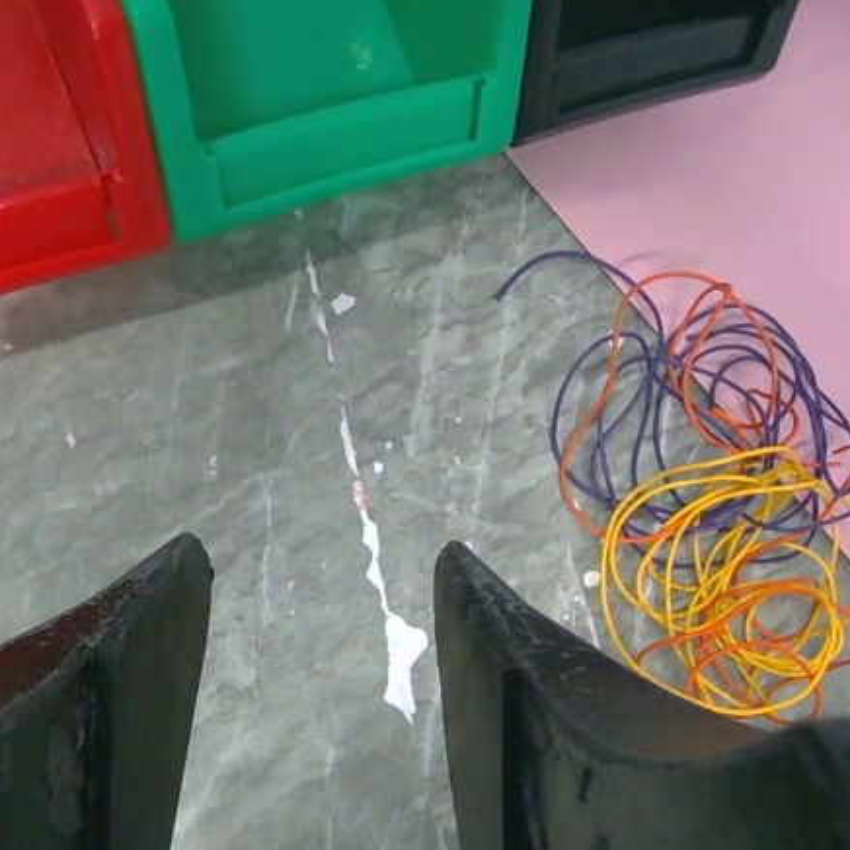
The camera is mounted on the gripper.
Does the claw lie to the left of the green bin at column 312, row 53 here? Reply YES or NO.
NO

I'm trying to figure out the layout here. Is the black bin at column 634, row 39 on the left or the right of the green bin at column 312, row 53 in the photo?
Right

